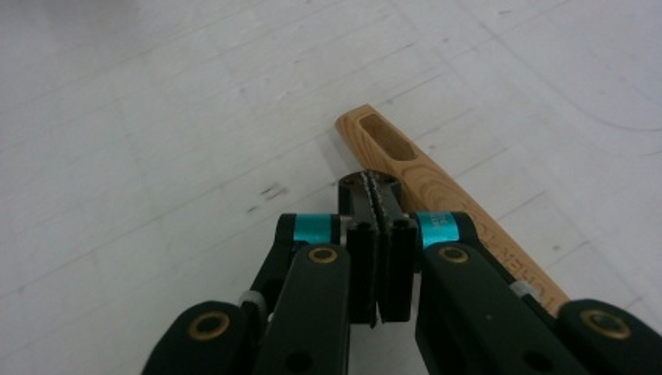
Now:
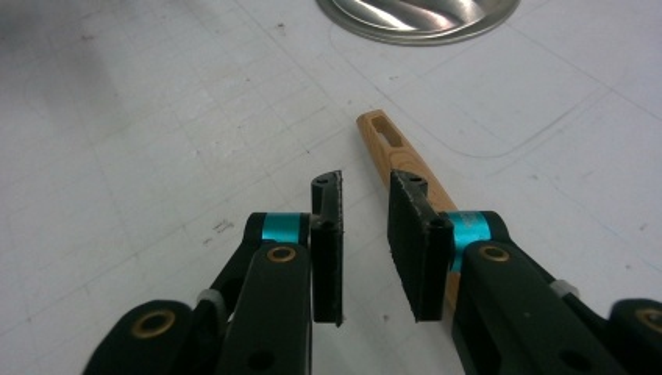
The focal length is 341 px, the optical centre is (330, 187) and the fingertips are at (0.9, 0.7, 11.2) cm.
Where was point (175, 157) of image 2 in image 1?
[212, 93]
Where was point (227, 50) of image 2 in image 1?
out of view
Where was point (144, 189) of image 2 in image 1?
[171, 133]
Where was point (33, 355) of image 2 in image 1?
[25, 337]
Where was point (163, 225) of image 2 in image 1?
[194, 183]
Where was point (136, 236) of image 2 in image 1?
[160, 194]
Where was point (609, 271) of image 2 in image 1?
out of view
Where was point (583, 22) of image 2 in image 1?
out of view
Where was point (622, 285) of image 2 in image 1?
out of view
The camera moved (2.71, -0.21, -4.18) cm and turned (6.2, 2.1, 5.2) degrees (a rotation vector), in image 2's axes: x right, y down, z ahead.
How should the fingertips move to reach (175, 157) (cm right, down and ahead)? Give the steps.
Match in image 1: (212, 93)
Lens distortion: small
Corrected for the turn = (212, 93) rotated by (-6.2, -2.1, -5.2) degrees = (194, 142)
Shift in x = 194 - 175 = 19 px
Pixels from centre = 194 - 330 = -136 px
Depth = (focal length × move right - pixels from centre × move ahead) / shift = (341 × 2.71 - (-136) × (-4.18)) / 19 = (924.11 - 568.48) / 19 = 355.63 / 19 = 18.7 cm
Right of the camera = (x - centre x) × depth / focal length = (175 - 330) × 18.7 / 341 = -8.5 cm
Down from the camera = (y - centre y) × depth / focal length = (157 - 187) × 18.7 / 341 = -1.6 cm
From the fingertips = (right, down, depth) - fingertips = (-8.5, -1.6, 18.7) - (0.9, 0.7, 11.2) = (-9.4, -2.3, 7.5) cm
Is that point where the fingertips would close? no
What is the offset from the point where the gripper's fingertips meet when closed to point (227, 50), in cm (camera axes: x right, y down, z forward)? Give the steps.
Match in image 1: out of view, so can't triangulate
Estimated depth ≈ 22.2 cm
Right of the camera = (x - centre x) × depth / focal length = (227 - 330) × 22.2 / 341 = -6.7 cm
Down from the camera = (y - centre y) × depth / focal length = (50 - 187) × 22.2 / 341 = -8.9 cm
From the fingertips = (right, down, depth) - fingertips = (-6.7, -8.9, 22.2) - (0.9, 0.7, 11.2) = (-7.6, -9.6, 11.0) cm
Is that point where the fingertips would close? no
